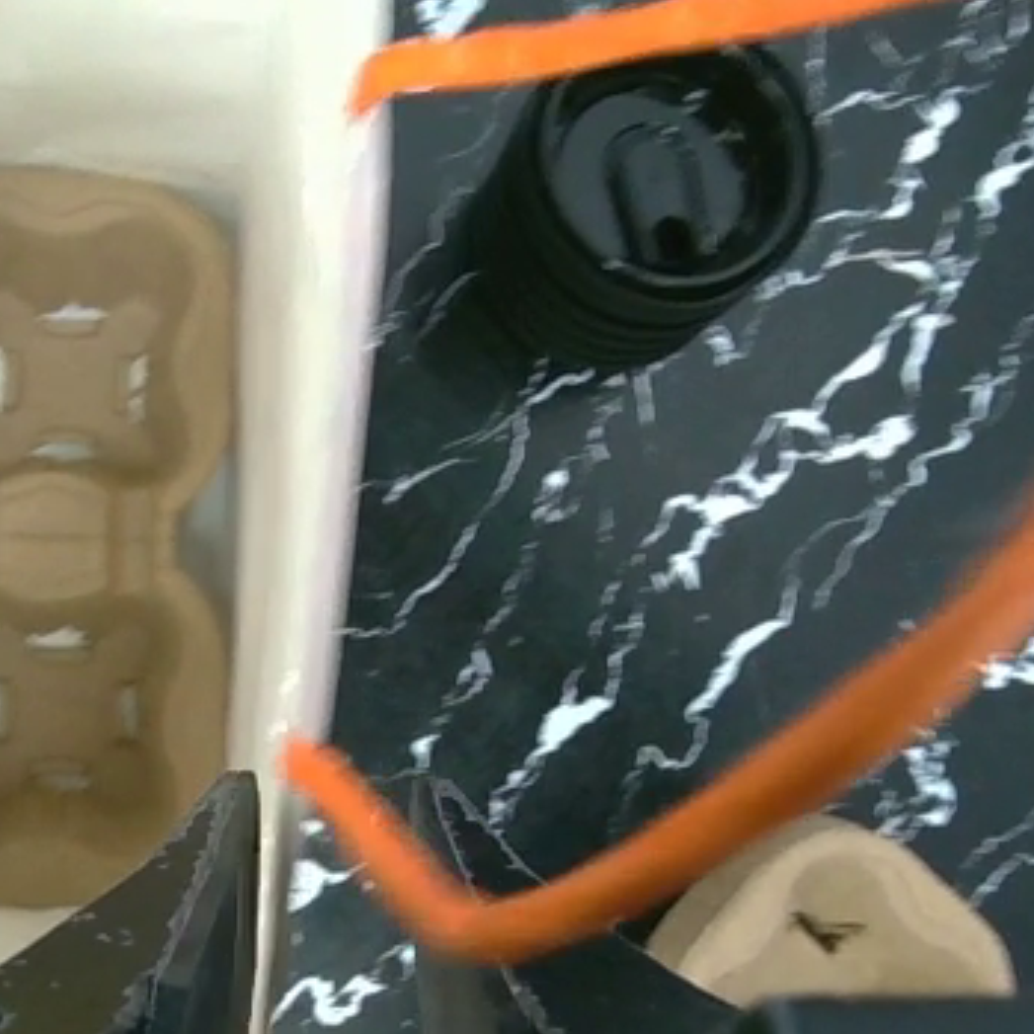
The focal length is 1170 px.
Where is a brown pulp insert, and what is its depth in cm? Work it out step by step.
Position in the image: (42, 665)
Opposite edges: (40, 905), (54, 174)
Apparent span = √((54 − 40)² + (905 − 174)²) = 731 px
True span ≈ 21.3 cm
Depth = focal length × true span / apparent span = 1170 × 21.3 / 731 = 34.1 cm
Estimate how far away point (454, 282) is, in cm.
40.4
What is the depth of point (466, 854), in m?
0.113
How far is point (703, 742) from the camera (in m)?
0.420
